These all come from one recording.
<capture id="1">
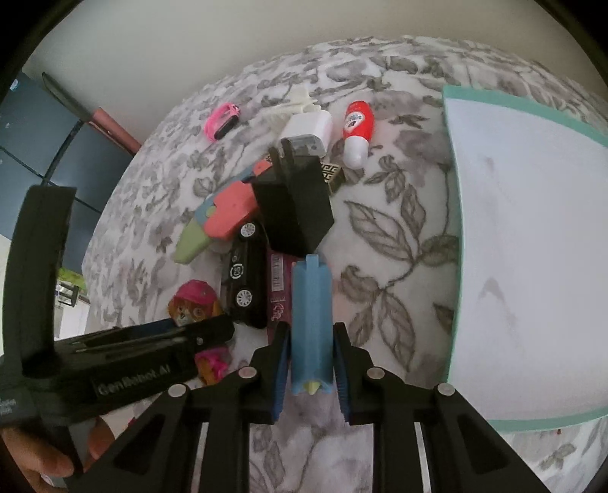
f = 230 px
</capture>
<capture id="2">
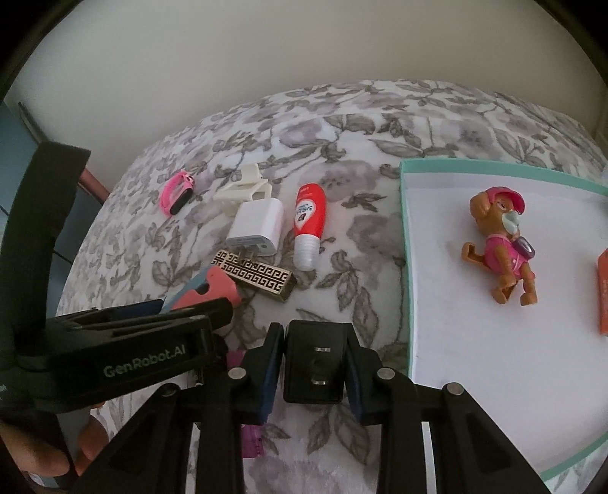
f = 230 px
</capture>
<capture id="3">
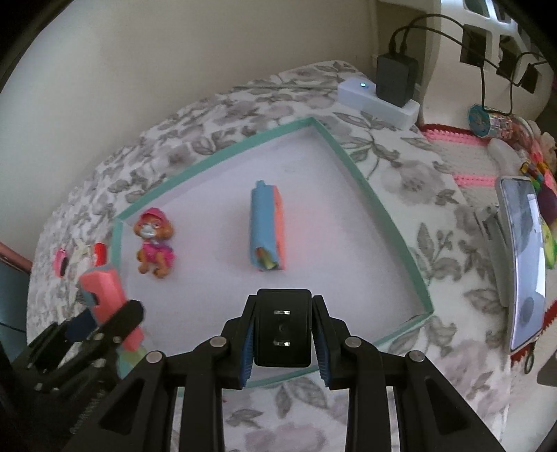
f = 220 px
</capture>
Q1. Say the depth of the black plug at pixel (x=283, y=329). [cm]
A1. 9.1 centimetres

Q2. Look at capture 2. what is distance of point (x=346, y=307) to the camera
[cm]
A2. 15.4 centimetres

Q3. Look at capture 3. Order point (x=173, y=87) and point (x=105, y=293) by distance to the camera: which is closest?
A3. point (x=105, y=293)

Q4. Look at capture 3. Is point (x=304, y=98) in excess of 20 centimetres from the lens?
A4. yes

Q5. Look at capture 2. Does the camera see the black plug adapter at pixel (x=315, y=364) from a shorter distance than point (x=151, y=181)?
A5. yes

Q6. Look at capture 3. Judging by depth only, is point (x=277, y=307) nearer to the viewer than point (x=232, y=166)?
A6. yes

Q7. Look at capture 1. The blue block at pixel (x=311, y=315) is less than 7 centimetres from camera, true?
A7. no

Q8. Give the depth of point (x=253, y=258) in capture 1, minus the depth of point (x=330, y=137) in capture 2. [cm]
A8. -10.3 centimetres

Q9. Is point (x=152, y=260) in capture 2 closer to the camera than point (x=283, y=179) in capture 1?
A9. no

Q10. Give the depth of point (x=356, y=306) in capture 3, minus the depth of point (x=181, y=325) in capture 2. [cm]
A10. 7.1 centimetres

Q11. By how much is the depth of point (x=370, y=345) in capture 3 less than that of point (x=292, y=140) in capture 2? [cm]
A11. 18.9 centimetres

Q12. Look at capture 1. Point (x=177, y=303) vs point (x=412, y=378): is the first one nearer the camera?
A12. no

